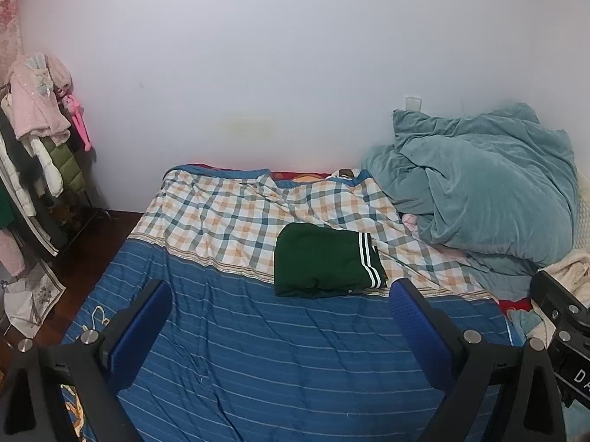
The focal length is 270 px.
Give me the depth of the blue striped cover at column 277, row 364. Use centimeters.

64.5 centimeters

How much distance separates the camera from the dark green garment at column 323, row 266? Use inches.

33.7 inches

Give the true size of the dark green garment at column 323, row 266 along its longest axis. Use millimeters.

370 millimeters

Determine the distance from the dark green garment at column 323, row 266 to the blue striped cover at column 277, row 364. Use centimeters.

35.3 centimeters

